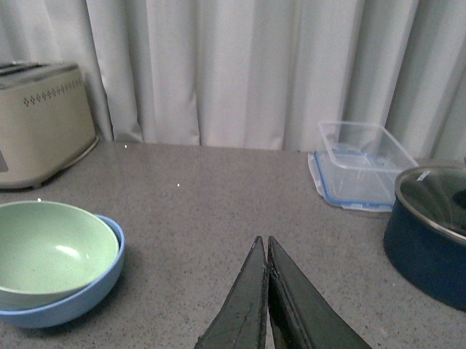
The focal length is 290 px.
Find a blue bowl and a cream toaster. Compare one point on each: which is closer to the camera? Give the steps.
Blue bowl: pixel (54, 314), depth ≈ 25.1 cm
Cream toaster: pixel (47, 131), depth ≈ 53.1 cm
Depths: 25.1 < 53.1
Answer: blue bowl
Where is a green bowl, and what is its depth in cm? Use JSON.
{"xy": [57, 247], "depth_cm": 35.0}
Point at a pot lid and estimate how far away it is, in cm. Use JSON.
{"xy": [419, 194], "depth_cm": 36.9}
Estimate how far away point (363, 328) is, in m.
0.290
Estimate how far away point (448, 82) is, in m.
0.566
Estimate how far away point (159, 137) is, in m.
0.697
